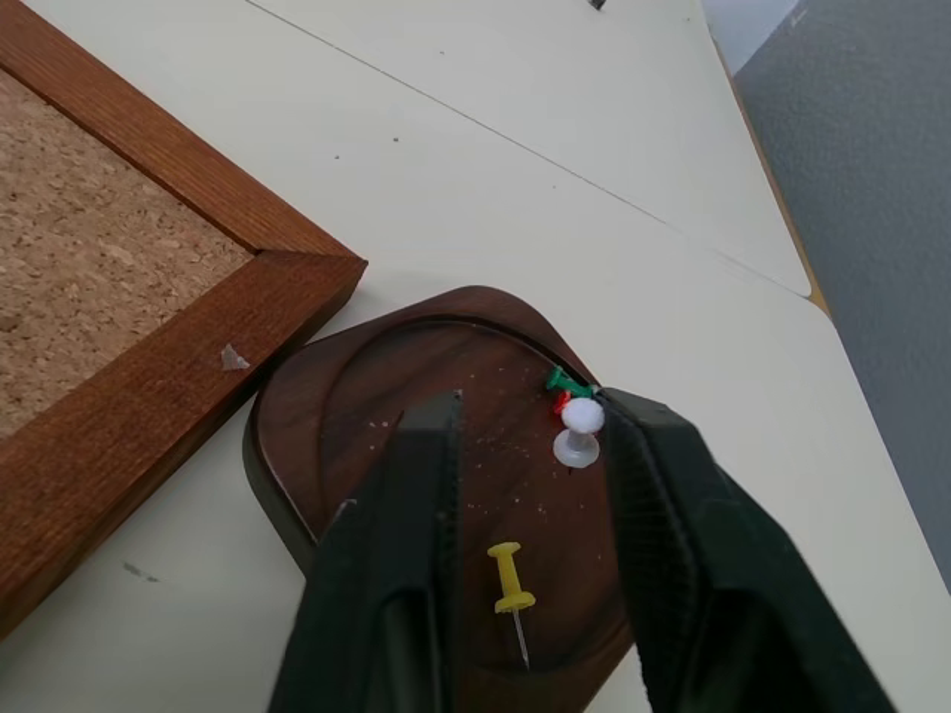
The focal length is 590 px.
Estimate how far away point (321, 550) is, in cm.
6.4
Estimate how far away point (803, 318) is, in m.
0.285
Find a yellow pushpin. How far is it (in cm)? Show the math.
Location: (513, 584)
Endpoints: (507, 543), (522, 658)
Size in the image = sqrt((522 - 507)^2 + (658 - 543)^2) = 116 px
True size ≈ 2.2 cm
Depth = focal length * true size / size in the image = 590 * 2.2 / 116 = 11.2 cm
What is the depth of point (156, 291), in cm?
11.6
